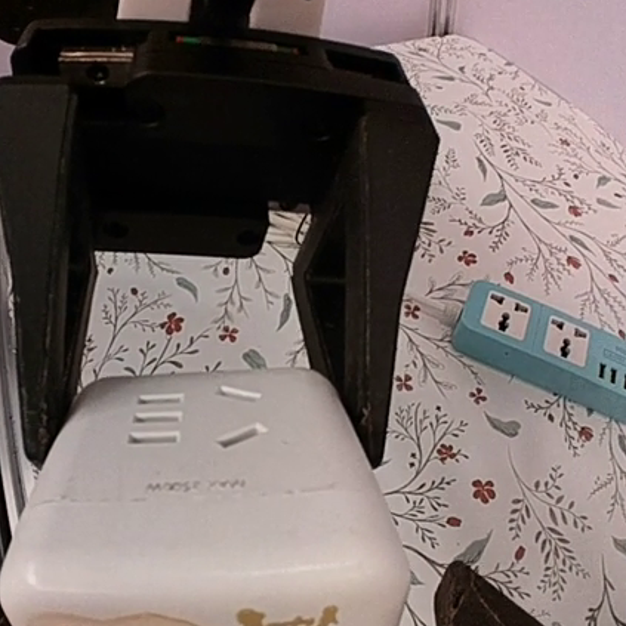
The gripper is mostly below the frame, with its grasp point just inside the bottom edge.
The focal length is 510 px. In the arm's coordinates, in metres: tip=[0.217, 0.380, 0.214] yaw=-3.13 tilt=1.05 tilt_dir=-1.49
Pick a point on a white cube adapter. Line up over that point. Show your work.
White cube adapter: at (204, 549)
Spot straight below the gripper: (244, 599)
Gap right in the image ≈ 0.001 m
Gap up in the image ≈ 0.002 m
Image right, in the arm's axes = (cos(yaw), sin(yaw)) = (cos(-3.13), sin(-3.13)) = (-1.000, -0.012)
Image up, in the arm's axes = (-sin(yaw), cos(yaw)) = (0.012, -1.000)
Move = gap right × image right + gap up × image up = 0.001 × (-1.000, -0.012) + 0.002 × (0.012, -1.000) = (-0.001, -0.002) m
Goal = tip + move = (0.217, 0.380) + (-0.001, -0.002) = (0.216, 0.378) m
Distance to move = √((-0.001)² + (-0.002)²) = 0.002 m
Lined up before the move (within 0.02 m)? 0.002 < 0.02, so yes
